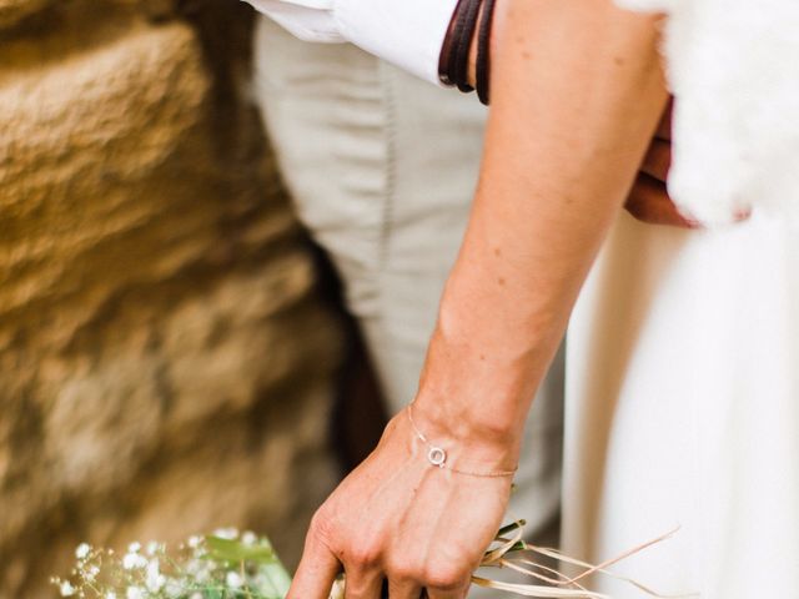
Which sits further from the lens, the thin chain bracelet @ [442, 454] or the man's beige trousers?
man's beige trousers

